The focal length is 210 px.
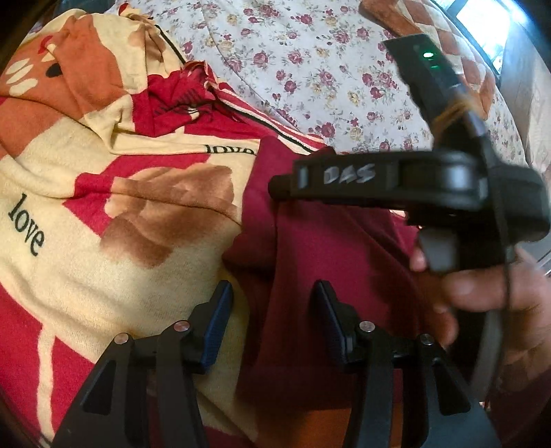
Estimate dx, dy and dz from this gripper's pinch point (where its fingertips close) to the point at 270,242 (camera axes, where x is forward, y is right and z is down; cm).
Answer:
(0.2, -0.3, -2.8)

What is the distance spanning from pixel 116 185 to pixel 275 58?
308 millimetres

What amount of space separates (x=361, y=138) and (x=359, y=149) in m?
0.02

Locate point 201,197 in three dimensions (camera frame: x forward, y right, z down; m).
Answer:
(0.146, -0.054, -0.025)

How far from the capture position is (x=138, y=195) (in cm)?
13.1

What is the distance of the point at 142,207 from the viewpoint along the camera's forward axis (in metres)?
0.13

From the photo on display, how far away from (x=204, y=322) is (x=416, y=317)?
134mm

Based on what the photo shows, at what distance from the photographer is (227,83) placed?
0.27 meters

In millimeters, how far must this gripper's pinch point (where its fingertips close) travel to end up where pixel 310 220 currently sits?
50

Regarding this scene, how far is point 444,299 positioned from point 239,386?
11.5 cm

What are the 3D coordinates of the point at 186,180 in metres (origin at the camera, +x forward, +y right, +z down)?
(0.160, -0.074, -0.042)

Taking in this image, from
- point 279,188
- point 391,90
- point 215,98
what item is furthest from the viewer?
point 391,90

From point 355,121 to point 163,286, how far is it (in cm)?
35.5

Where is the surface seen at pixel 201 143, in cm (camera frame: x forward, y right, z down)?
(21.4, -8.4, -9.9)

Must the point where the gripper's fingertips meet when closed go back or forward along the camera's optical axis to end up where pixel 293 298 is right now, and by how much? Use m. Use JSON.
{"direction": "back", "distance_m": 0.020}

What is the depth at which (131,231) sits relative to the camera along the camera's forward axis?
4.54 inches

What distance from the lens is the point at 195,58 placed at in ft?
0.80

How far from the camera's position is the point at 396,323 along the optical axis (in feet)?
0.37

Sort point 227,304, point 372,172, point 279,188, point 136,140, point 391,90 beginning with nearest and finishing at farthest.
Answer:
point 372,172 → point 227,304 → point 279,188 → point 136,140 → point 391,90

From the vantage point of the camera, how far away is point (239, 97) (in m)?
0.26

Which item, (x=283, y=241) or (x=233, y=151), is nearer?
(x=283, y=241)

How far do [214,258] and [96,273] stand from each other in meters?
0.08

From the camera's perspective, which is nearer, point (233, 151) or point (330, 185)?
point (330, 185)

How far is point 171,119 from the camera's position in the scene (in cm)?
21.2

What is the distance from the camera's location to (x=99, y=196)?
11.5cm

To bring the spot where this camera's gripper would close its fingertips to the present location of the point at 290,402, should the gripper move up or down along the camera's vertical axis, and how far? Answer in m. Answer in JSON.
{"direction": "down", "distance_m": 0.054}

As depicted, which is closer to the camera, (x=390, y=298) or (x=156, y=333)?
(x=156, y=333)
